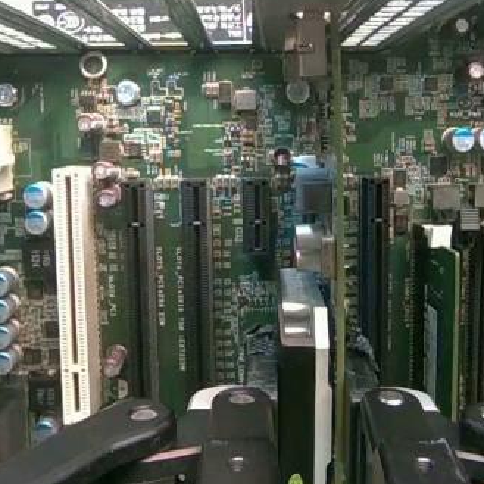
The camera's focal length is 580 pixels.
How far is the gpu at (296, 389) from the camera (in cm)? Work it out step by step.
True span ≈ 1.2 cm
Opposite edges: (278, 389), (331, 389)
Span in the image = 331 - 278 = 53 px
Depth = focal length · true span / span in the image = 580 · 1.2 / 53 = 13.1 cm
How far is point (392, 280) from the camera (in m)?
0.207
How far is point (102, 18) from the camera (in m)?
0.144
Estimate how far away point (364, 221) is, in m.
0.203
